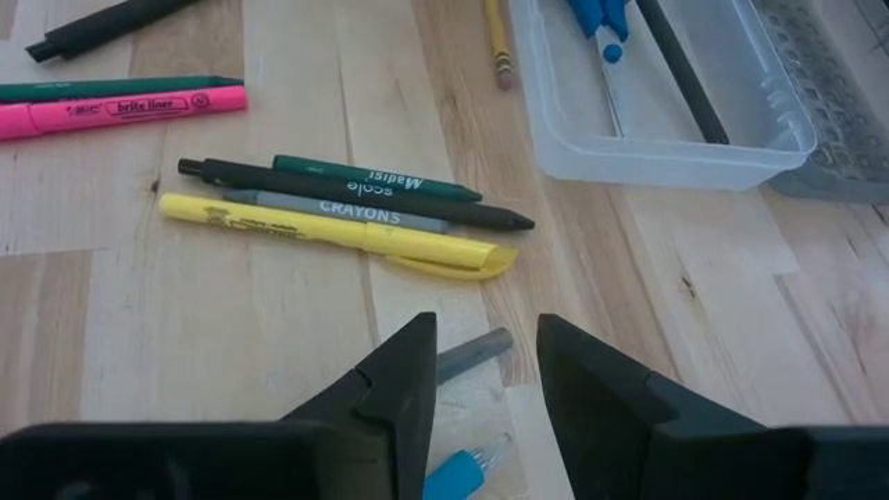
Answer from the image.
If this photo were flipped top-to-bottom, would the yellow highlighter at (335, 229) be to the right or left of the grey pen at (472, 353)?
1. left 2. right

1

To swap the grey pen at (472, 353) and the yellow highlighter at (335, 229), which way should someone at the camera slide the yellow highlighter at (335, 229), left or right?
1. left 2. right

2

